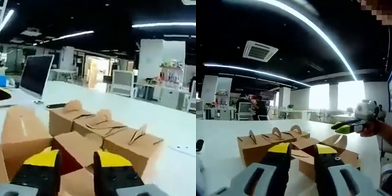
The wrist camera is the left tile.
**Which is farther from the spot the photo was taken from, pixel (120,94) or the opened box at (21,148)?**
pixel (120,94)

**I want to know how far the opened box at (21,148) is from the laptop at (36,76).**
64 cm

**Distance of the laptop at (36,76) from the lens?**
76 cm

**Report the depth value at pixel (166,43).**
358 cm

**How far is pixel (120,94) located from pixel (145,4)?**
211 cm

